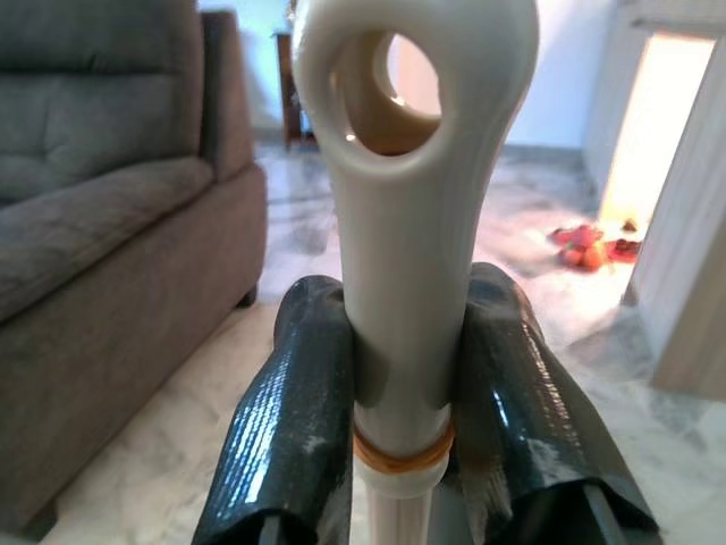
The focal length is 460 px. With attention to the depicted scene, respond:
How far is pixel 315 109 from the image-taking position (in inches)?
2.41

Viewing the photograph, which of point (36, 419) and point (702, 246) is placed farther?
point (702, 246)

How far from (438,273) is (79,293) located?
0.939m

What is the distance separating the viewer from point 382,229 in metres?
0.066

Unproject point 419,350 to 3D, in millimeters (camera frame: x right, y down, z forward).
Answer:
(9, 13, 78)

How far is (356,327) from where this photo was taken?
7.9 centimetres

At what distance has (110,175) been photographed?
94.5cm

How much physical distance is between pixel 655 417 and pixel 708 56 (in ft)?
3.014

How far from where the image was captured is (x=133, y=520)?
88.5 centimetres

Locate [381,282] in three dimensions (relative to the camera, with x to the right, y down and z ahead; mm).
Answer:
(2, 2, 71)

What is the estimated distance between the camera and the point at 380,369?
0.083 meters

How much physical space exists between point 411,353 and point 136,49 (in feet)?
3.573

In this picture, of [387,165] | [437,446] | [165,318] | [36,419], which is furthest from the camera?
[165,318]

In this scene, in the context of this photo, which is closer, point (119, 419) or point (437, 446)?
point (437, 446)

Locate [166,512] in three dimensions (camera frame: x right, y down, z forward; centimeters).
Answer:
(-39.2, 46.7, 89.6)

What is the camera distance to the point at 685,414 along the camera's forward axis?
1.098m

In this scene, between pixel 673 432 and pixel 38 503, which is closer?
pixel 38 503

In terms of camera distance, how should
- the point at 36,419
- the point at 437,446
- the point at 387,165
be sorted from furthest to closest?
the point at 36,419, the point at 437,446, the point at 387,165

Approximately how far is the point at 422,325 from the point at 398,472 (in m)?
0.043

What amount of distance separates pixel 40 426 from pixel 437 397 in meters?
0.966

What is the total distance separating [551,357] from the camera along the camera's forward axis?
0.225ft

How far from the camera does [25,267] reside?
2.643 ft

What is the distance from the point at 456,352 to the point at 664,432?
1225mm
